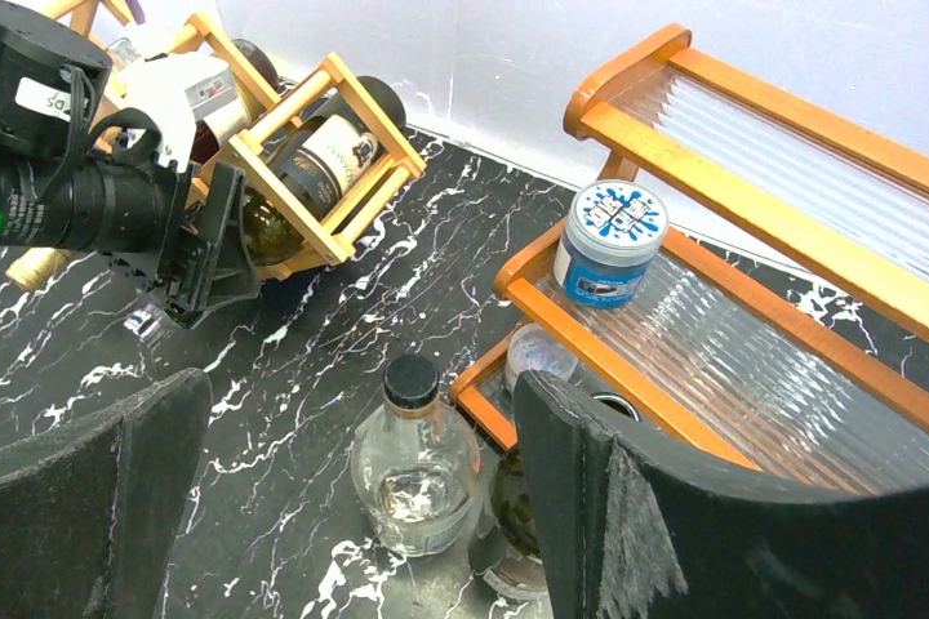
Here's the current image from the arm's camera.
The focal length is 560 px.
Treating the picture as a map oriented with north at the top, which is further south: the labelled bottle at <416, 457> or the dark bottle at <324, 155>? the labelled bottle
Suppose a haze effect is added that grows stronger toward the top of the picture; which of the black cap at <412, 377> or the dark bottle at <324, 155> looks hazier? the dark bottle
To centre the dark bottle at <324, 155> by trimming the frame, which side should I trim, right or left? right
